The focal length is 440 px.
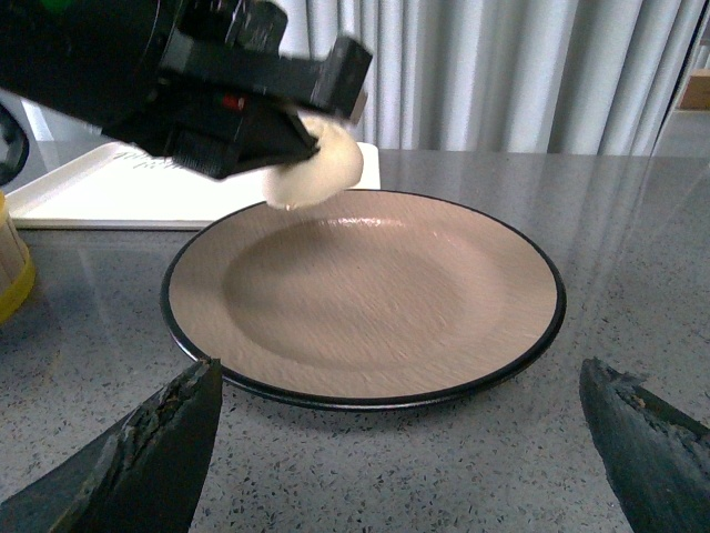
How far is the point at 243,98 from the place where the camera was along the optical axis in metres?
0.165

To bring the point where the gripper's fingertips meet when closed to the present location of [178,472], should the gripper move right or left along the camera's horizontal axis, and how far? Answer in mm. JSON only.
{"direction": "left", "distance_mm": 41}

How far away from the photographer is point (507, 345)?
205mm

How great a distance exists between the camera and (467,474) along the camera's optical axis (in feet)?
0.637

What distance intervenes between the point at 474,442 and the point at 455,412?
19mm

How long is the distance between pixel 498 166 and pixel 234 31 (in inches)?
18.99

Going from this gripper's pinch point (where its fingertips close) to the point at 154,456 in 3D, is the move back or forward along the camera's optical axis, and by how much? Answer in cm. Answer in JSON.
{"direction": "back", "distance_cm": 2.5}

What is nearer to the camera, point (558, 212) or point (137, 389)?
point (137, 389)

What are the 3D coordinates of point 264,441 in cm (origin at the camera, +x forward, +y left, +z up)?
(20.9, 4.3, -8.0)

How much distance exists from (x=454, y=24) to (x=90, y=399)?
0.592 meters

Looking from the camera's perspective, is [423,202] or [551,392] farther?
[423,202]

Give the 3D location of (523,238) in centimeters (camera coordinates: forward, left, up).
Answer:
(28.8, -11.0, 2.2)

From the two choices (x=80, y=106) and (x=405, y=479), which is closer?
(x=80, y=106)

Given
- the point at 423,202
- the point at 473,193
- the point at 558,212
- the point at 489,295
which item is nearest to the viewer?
the point at 489,295

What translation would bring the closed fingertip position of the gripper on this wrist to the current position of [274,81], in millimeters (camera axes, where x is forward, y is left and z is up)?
(48, 35, 87)

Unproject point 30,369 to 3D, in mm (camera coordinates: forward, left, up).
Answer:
(252, 187, -56)

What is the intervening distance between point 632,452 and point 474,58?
60.7 centimetres

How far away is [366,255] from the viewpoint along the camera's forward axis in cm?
32.2

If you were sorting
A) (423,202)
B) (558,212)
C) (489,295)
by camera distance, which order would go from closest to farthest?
(489,295), (423,202), (558,212)

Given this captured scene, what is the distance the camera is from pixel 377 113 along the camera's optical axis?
633mm

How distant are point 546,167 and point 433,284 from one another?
1.274 feet

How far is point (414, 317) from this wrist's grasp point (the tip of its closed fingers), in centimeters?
17.0

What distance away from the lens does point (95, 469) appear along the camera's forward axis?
6.7 centimetres

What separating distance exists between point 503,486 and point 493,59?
1.896 feet

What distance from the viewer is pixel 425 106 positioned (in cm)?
63.4

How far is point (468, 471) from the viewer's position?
7.71 inches

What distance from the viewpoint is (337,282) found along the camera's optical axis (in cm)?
29.9
